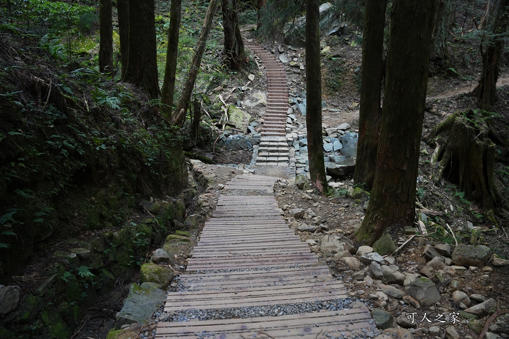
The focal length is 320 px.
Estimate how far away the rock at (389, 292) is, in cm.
288.9
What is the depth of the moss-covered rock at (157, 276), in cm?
321.7
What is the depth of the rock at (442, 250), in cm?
325.8
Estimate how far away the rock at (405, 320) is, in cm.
250.2
